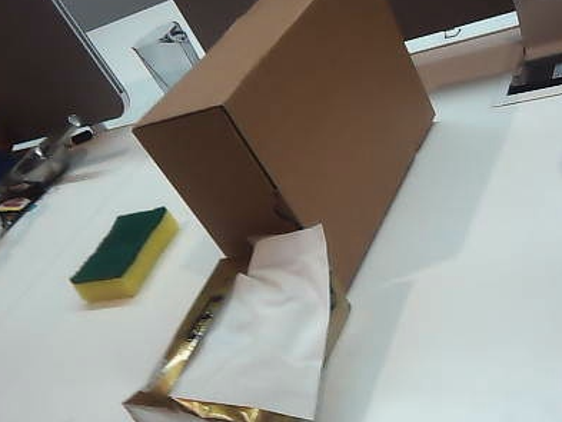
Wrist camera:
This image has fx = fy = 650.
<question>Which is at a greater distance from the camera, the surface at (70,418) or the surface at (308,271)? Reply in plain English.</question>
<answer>I think the surface at (70,418).</answer>
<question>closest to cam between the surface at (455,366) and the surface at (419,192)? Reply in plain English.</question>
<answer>The surface at (455,366) sits closer.</answer>
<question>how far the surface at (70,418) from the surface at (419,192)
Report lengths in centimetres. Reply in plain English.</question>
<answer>~34.1 cm</answer>
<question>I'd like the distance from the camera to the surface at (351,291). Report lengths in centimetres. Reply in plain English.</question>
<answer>48.9 cm, roughly.</answer>
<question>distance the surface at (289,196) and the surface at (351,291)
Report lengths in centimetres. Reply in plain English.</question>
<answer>My estimate is 9.8 cm.</answer>
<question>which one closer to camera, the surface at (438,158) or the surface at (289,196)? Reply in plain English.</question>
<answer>Should be the surface at (289,196).</answer>
